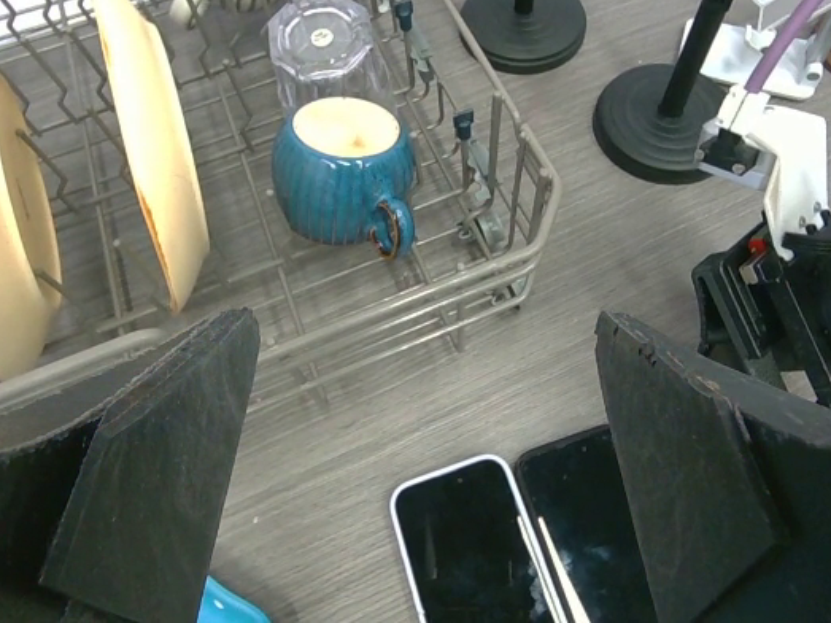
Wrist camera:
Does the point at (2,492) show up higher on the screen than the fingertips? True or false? false
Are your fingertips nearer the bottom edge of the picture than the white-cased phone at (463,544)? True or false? false
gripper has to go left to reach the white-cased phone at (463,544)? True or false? false
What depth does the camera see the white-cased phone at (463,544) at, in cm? about 35.2 centimetres
